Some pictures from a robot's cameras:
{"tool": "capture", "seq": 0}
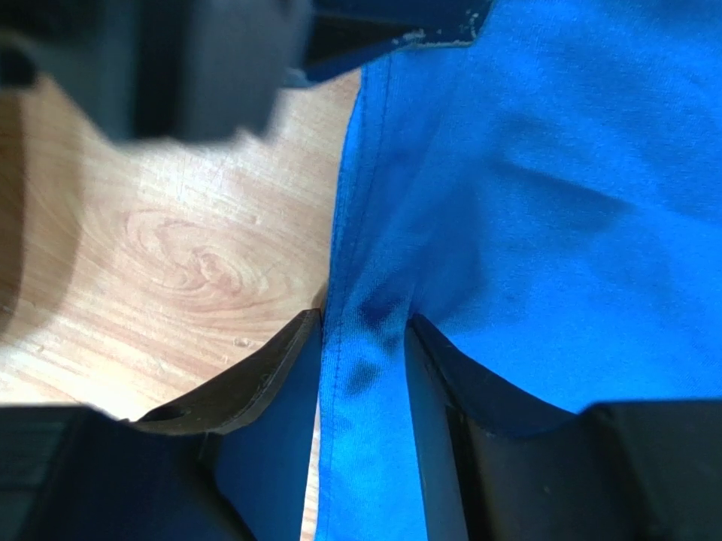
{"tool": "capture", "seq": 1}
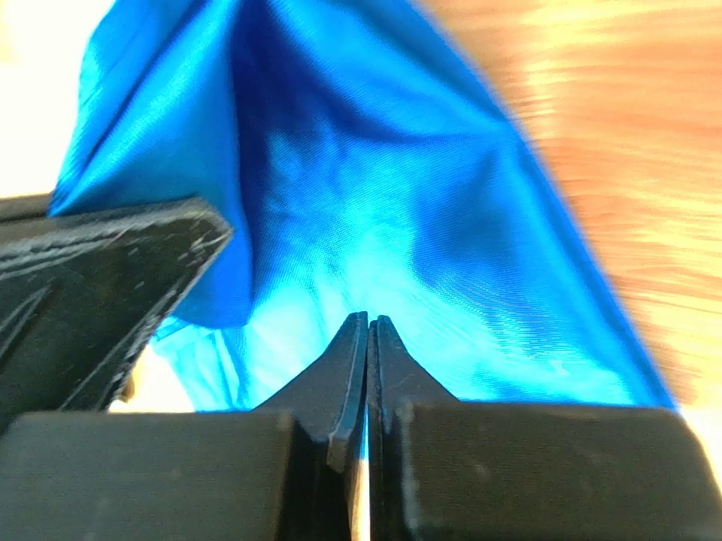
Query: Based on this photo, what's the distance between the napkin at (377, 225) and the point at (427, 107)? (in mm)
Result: 44 millimeters.
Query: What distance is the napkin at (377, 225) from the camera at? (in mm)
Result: 160 millimeters.
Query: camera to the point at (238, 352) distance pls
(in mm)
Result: 250 millimeters.
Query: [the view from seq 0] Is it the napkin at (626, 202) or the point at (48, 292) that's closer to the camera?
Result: The napkin at (626, 202).
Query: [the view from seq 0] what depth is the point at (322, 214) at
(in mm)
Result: 139 millimeters.
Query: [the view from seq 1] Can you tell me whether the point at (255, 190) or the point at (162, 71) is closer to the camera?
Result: The point at (162, 71).
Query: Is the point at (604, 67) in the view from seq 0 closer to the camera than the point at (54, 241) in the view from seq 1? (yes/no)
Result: No.
